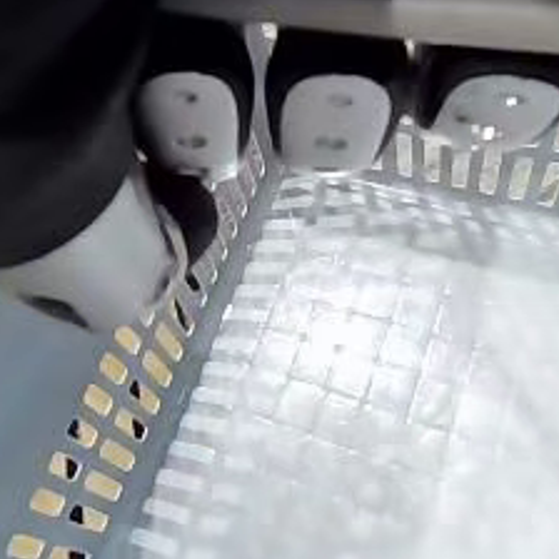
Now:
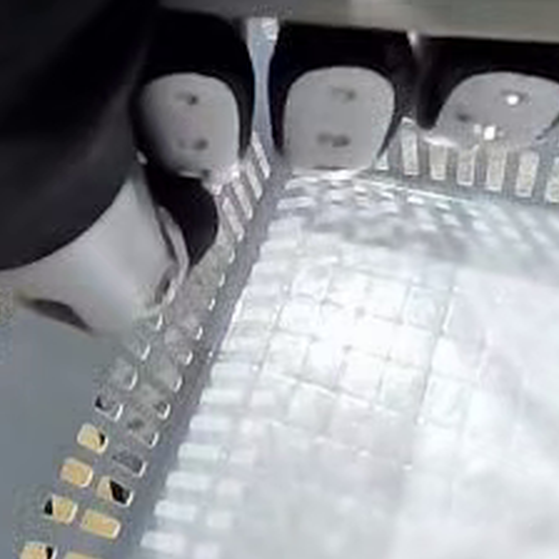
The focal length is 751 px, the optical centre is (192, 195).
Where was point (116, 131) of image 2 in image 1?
on the gripper
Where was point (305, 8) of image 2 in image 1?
on the gripper
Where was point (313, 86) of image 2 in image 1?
on the gripper
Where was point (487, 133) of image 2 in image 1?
on the gripper
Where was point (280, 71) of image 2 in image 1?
on the gripper
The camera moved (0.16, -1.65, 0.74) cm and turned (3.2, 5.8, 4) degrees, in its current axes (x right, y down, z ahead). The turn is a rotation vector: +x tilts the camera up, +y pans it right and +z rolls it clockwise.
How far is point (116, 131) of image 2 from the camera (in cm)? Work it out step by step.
Match in image 1: it moves with the camera, so can't triangulate
Estimated depth ≈ 7.6 cm
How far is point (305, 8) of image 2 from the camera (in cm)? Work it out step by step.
Match in image 1: it moves with the camera, so can't triangulate
Estimated depth ≈ 6.8 cm
